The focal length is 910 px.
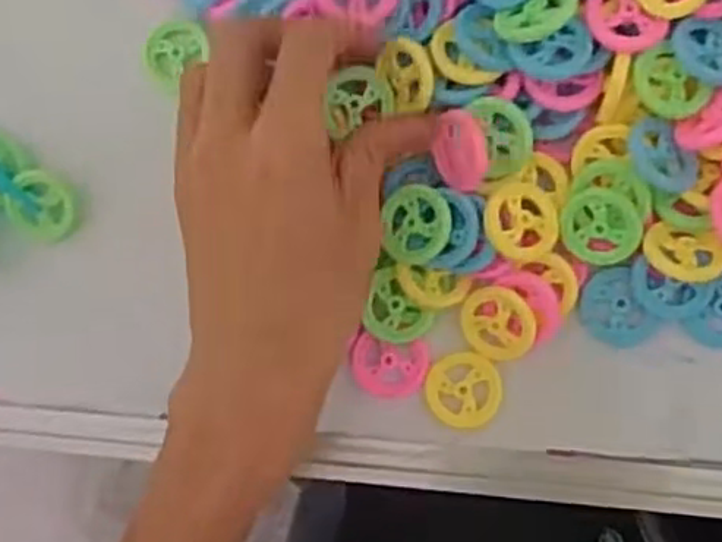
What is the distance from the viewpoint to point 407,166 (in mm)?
357

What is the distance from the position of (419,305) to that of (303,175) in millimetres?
86

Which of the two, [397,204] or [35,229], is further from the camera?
[35,229]

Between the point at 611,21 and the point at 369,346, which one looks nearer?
the point at 611,21

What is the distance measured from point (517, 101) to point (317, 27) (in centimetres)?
8.2

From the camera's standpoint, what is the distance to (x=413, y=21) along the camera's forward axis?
13.41 inches

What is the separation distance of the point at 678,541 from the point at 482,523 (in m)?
0.106

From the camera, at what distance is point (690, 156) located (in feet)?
1.067

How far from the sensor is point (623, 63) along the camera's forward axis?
0.323 meters

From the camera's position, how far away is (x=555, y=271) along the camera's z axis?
13.35 inches

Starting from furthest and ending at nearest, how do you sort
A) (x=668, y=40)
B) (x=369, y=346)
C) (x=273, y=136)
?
(x=369, y=346), (x=668, y=40), (x=273, y=136)

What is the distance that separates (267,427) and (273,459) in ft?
0.040

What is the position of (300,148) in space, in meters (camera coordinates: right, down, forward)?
(-0.019, -0.038, 0.287)

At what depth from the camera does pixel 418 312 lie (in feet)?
1.155

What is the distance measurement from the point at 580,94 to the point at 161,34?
171 mm

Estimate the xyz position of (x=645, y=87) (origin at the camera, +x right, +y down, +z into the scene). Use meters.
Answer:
(0.101, -0.066, 0.322)

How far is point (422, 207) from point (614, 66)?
0.281ft

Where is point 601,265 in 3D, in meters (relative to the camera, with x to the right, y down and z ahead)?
(0.089, -0.002, 0.335)

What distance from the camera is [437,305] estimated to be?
34.8 centimetres

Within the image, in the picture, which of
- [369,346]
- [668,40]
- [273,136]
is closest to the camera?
[273,136]

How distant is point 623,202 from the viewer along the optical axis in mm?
330

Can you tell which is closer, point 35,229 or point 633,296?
point 633,296

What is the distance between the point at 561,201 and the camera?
1.112 feet
